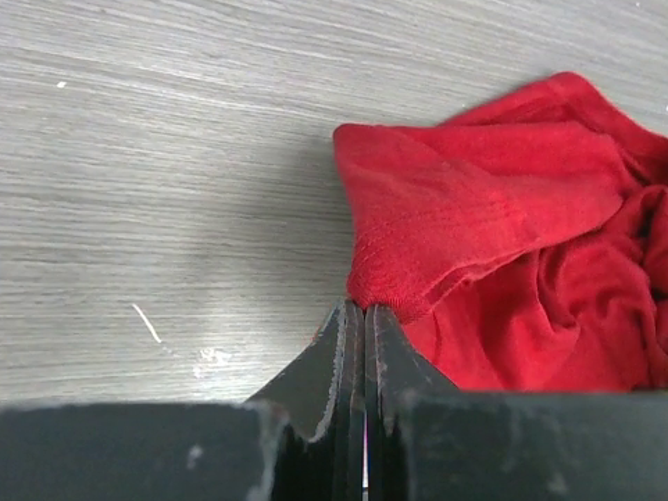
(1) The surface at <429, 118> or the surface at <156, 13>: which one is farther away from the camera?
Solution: surface at <429, 118>
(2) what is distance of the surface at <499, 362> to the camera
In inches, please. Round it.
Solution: 13
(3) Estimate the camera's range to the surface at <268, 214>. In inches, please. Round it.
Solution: 12
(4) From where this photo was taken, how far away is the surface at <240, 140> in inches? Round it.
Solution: 12
